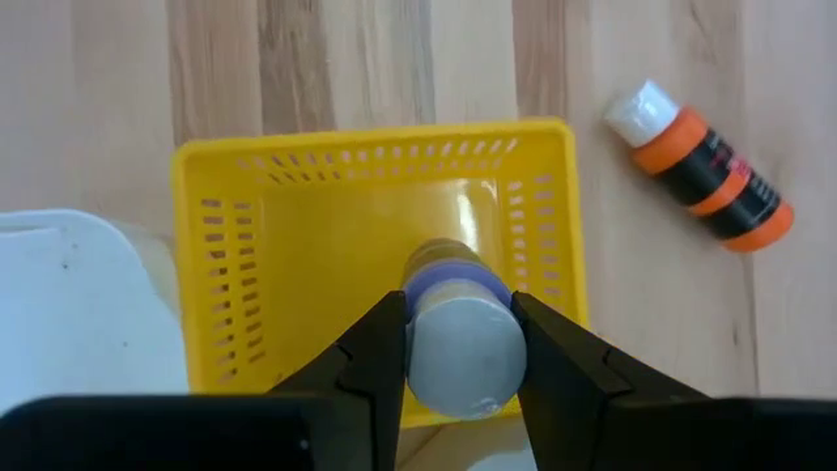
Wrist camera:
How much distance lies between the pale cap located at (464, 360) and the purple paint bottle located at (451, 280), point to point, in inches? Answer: ~0.8 inches
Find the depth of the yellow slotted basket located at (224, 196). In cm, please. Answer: ~17.8 centimetres
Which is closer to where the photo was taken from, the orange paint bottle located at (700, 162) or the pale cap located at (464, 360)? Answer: the pale cap
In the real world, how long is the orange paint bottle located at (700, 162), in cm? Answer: ~10.0 centimetres
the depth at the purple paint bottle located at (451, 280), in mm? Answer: ~104 millimetres
